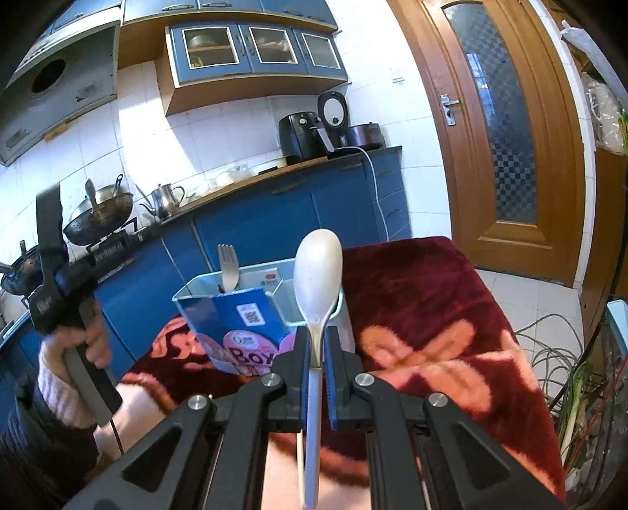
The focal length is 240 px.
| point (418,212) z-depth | 1420 mm. |
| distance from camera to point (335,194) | 1010 mm. |
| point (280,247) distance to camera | 867 mm. |
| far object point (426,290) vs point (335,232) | Point (335,232). |
